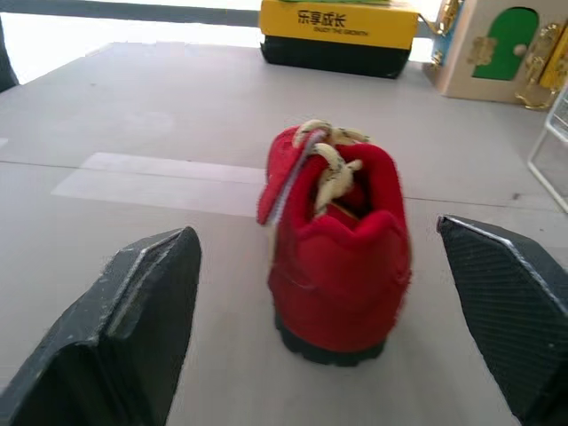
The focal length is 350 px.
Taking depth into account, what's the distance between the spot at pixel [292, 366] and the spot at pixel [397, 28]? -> 43.2 centimeters
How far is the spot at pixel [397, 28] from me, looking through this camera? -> 43.4 centimeters
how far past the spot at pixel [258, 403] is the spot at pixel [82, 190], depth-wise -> 10.9 centimeters
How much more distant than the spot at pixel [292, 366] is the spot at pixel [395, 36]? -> 30.0 centimeters
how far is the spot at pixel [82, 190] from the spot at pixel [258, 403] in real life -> 18.9 centimeters
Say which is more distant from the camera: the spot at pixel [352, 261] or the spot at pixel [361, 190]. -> the spot at pixel [361, 190]
